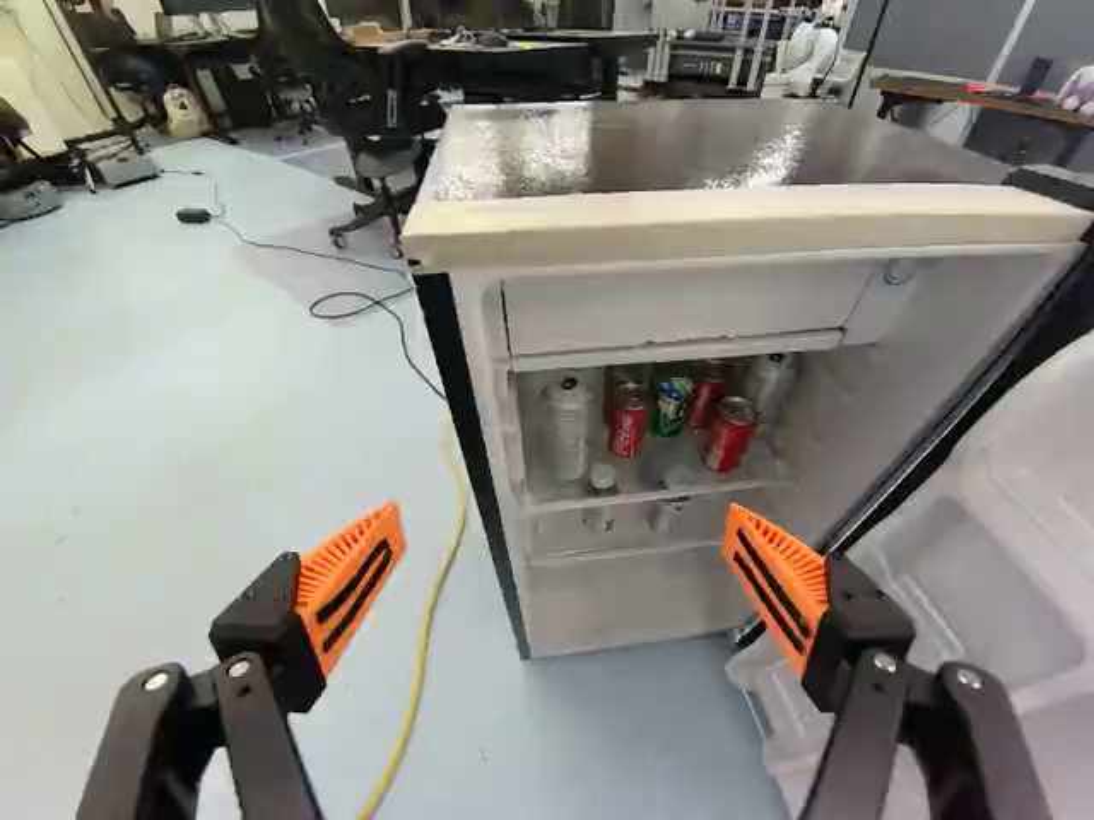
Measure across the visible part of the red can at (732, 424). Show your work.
Physical size ≈ 10.8 cm
Edge pixels: (715, 471), (742, 399)
Apparent size = √((742 − 715)² + (471 − 399)²) = 77 px
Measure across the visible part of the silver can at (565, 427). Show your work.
Physical size ≈ 5.4 cm
Edge pixels: (546, 427), (588, 427)
Apparent size = 588 − 546 = 42 px
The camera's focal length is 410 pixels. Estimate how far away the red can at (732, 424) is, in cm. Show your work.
Depth = focal length × physical size / apparent size = 410 × 10.8 / 77 = 57.5 cm
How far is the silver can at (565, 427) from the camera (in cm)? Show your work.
Depth = focal length × physical size / apparent size = 410 × 5.4 / 42 = 52.7 cm
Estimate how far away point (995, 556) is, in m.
0.322
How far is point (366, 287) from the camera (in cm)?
176.1
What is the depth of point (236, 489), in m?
1.032
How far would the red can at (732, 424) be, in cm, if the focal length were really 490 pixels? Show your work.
Depth = focal length × physical size / apparent size = 490 × 10.8 / 77 = 68.7 cm
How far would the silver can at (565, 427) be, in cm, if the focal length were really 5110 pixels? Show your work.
Depth = focal length × physical size / apparent size = 5110 × 5.4 / 42 = 657.0 cm
